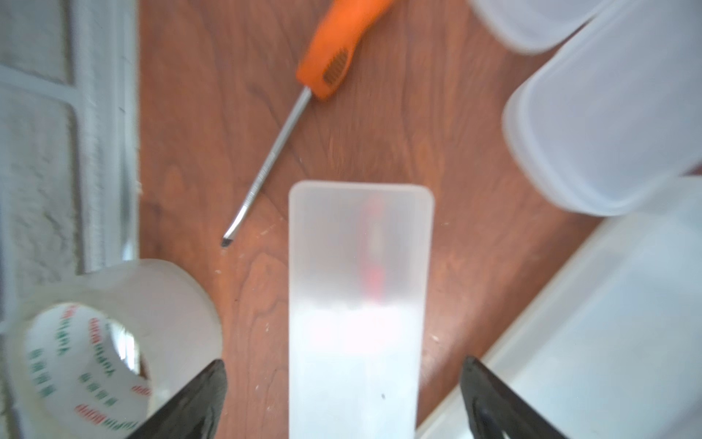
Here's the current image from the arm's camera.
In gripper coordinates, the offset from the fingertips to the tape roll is 162mm to the left, 67mm down and 28mm forward.
